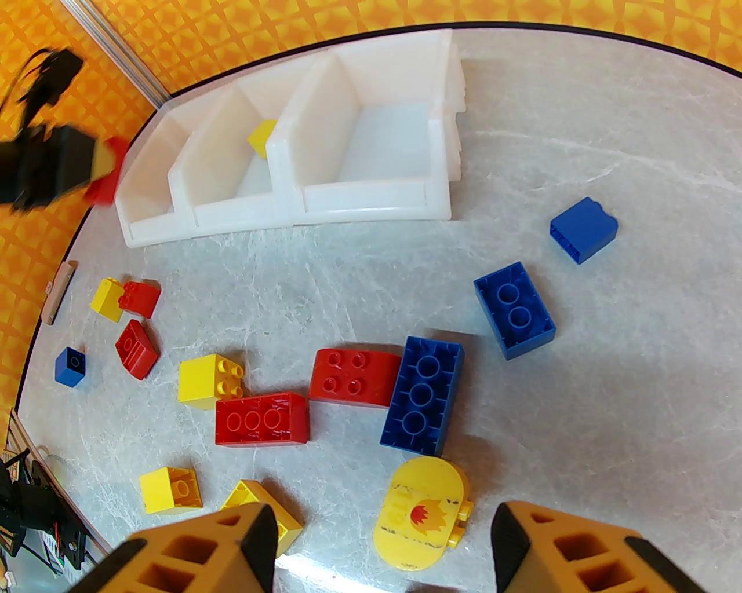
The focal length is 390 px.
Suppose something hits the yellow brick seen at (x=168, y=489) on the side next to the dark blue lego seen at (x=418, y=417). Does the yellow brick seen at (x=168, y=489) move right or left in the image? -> left
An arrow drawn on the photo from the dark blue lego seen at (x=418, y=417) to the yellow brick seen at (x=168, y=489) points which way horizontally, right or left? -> left
